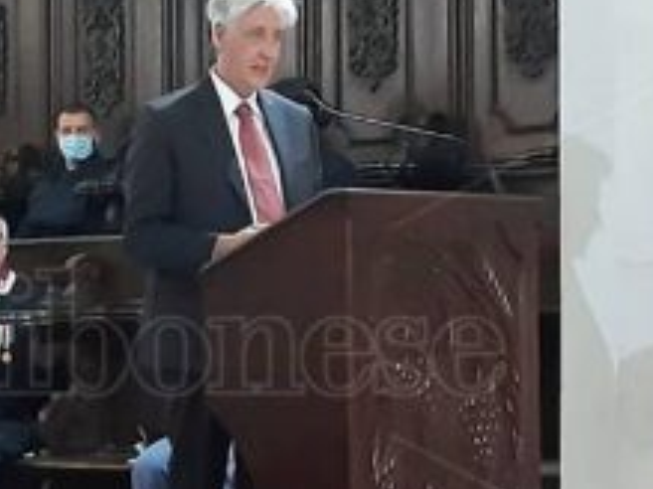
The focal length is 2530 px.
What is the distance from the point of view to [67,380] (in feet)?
28.3

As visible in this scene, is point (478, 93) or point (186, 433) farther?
point (478, 93)

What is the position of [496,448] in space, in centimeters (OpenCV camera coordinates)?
(33, 39, 489)

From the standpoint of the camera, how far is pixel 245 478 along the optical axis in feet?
16.4

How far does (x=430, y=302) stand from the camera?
15.6 feet

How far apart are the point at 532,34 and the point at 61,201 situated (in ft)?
6.23

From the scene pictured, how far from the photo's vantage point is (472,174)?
863 cm

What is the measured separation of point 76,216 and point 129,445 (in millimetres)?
1355

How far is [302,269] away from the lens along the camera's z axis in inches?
182

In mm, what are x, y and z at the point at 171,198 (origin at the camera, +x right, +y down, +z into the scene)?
(-319, -95, 5205)

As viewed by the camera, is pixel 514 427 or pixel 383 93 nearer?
pixel 514 427

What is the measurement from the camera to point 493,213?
4.89m

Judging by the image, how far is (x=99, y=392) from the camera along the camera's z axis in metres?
8.35

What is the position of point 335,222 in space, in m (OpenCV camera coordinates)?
(0.02, -0.04, 4.56)

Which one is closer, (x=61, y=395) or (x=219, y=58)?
(x=219, y=58)

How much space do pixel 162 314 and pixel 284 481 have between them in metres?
0.60

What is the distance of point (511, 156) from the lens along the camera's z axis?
8738 millimetres

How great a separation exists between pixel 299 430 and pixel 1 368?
3.95 metres

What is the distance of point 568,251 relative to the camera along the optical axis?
6037 mm

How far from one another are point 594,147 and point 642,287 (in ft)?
1.18

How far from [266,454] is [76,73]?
5778 mm
